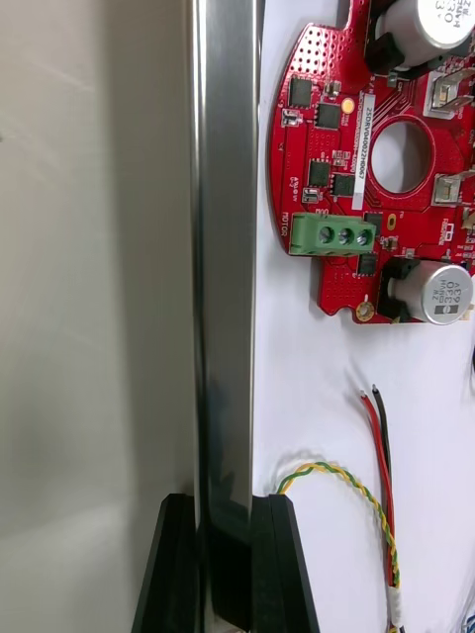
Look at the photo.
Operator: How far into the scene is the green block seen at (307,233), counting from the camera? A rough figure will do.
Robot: 0.13 m from the camera.
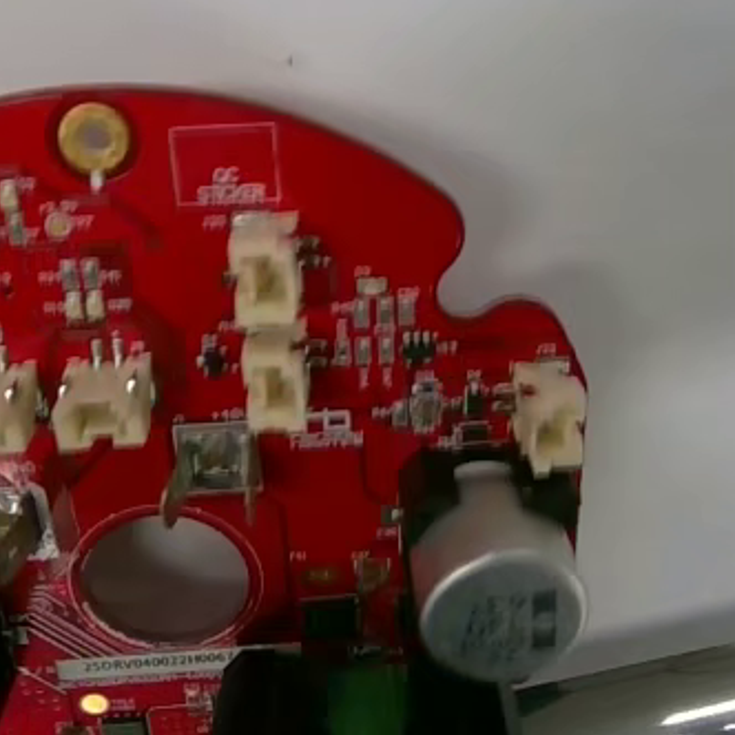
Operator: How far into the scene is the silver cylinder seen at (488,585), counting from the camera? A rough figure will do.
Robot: 0.08 m from the camera.
